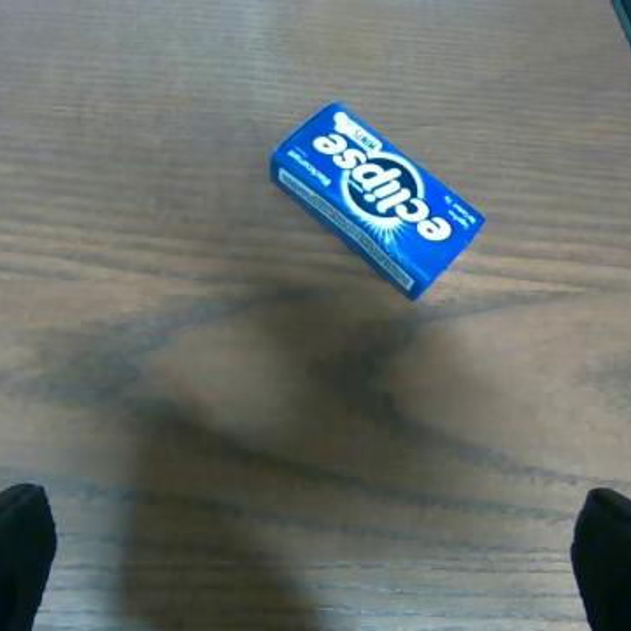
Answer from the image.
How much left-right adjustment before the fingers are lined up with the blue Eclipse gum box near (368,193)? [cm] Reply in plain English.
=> The left/right displacement of the blue Eclipse gum box near (368,193) relative to the tool tip is 2.2 cm to the right.
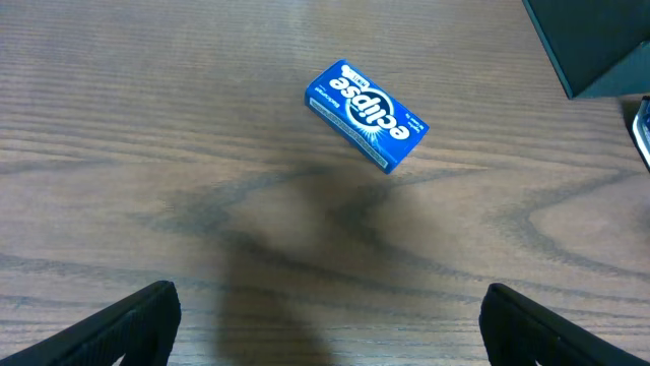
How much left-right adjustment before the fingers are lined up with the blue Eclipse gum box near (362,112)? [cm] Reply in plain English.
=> The left/right displacement of the blue Eclipse gum box near (362,112) relative to the tool tip is 2.2 cm to the right.
